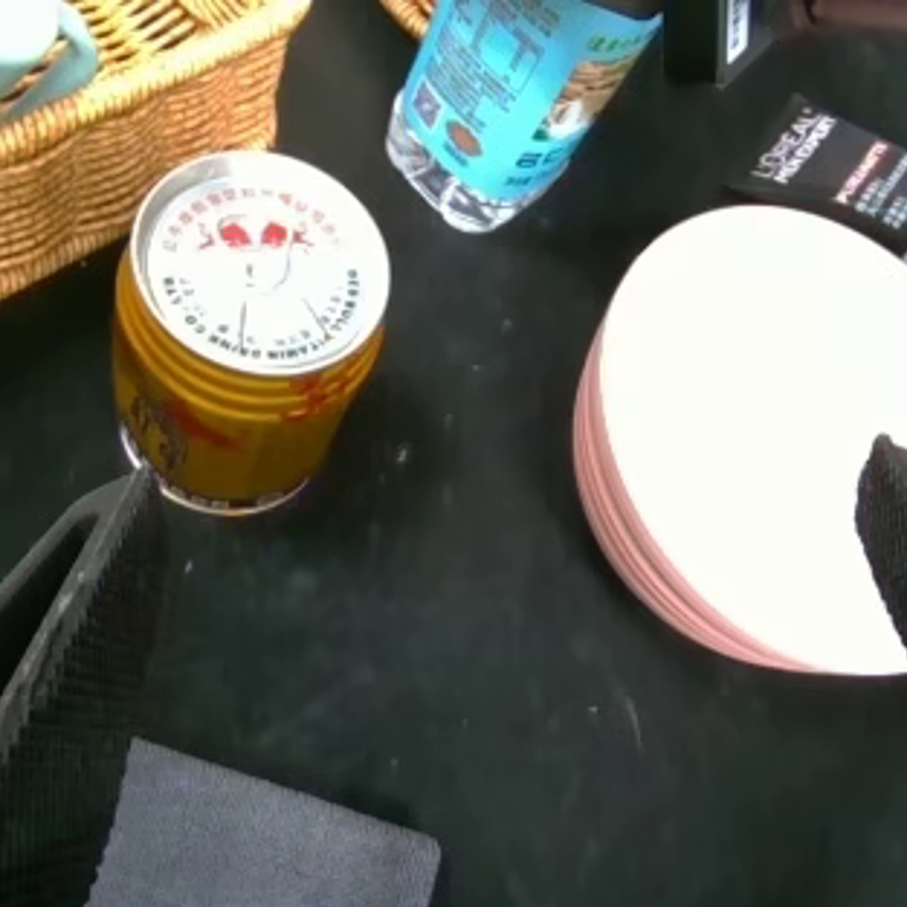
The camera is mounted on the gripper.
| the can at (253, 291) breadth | 6.1 centimetres |
